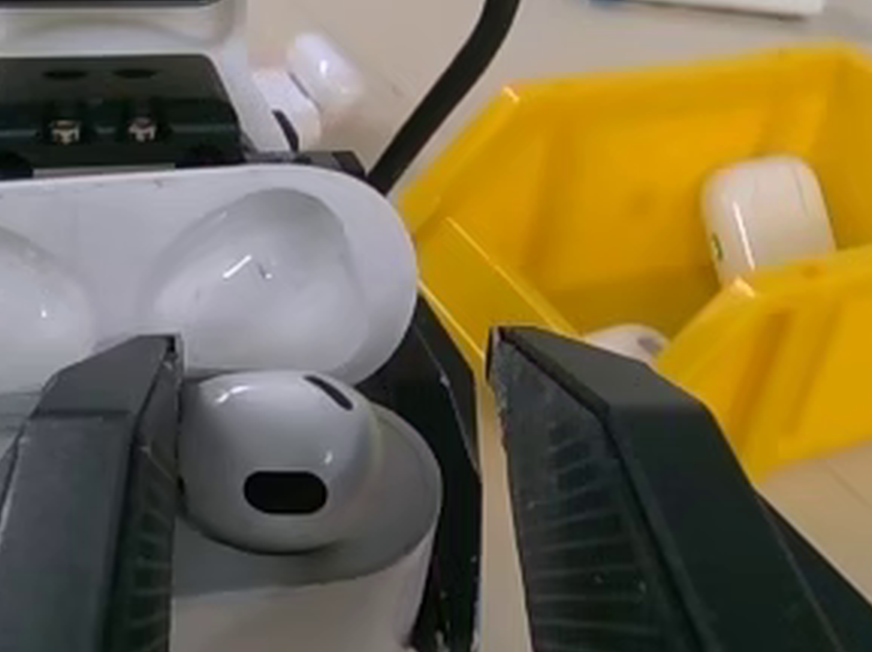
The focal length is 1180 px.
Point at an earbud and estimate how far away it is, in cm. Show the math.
Pixel: (279, 442)
Edges: (279, 372), (279, 550)
Size in the image = 550 - 372 = 178 px
True size: about 1.6 cm
Distance = focal length * true size / size in the image = 1180 * 1.6 / 178 = 10.6 cm
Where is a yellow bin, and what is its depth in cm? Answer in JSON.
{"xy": [553, 221], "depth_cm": 41.6}
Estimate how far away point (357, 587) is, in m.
0.106
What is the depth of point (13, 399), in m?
0.107
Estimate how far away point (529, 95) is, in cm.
38.6
